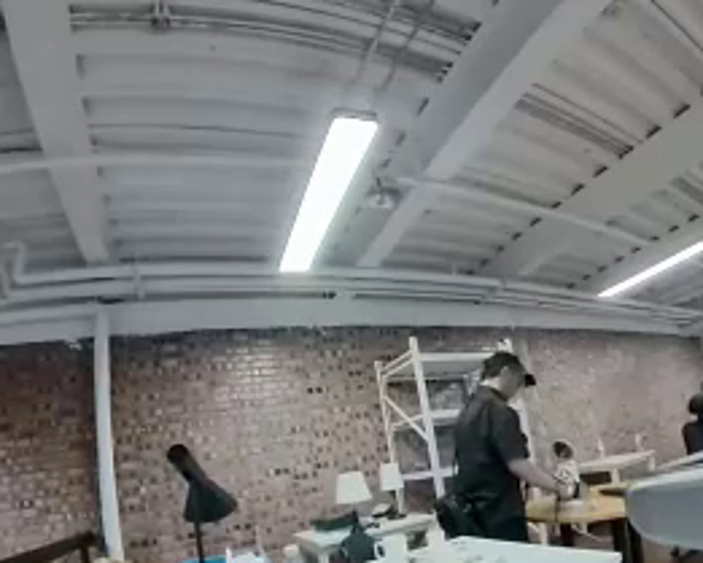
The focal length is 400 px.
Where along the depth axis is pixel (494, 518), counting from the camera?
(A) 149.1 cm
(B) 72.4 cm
(A) 149.1 cm

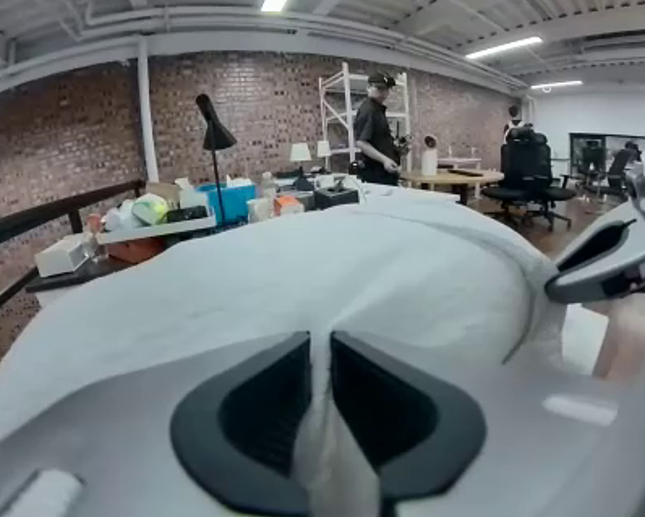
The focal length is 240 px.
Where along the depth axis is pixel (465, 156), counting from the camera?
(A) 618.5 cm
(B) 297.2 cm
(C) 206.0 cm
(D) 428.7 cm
(D) 428.7 cm

